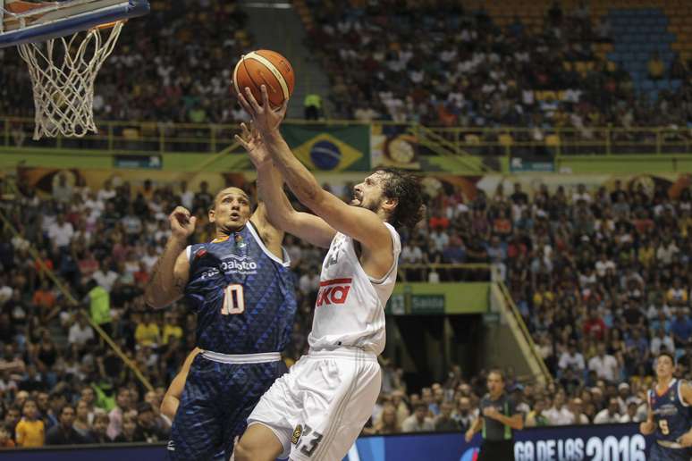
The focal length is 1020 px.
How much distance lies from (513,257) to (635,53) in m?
10.2

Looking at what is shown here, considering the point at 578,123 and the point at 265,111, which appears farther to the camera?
the point at 578,123

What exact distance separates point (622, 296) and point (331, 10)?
11900 mm

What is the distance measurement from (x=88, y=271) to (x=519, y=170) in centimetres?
1028

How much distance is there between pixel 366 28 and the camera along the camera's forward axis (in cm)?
2627

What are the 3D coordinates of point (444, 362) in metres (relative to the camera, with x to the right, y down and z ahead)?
(1.99, 2.66, 20.64)

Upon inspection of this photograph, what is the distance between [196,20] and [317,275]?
9604 millimetres

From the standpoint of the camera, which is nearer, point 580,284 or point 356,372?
point 356,372

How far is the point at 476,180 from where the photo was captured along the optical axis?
2194cm

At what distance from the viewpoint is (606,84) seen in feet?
83.9

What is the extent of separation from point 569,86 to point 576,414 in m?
13.5

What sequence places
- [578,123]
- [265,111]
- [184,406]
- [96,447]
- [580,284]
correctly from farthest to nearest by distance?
[578,123] > [580,284] > [96,447] > [184,406] > [265,111]

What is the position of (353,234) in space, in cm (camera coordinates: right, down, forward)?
(4, 2, 503)

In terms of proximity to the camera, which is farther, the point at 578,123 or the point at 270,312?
the point at 578,123

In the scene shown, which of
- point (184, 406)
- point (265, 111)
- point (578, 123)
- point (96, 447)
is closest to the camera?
point (265, 111)

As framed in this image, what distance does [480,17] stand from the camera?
89.5 ft

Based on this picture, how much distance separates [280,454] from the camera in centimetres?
512

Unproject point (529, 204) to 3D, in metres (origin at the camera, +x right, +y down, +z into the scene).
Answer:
(3.79, -0.54, 21.12)

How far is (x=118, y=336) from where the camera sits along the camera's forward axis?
50.6 feet

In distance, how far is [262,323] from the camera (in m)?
6.04

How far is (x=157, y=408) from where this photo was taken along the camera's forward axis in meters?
12.0

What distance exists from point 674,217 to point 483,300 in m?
4.76

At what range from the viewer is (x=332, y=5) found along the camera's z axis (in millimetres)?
26797
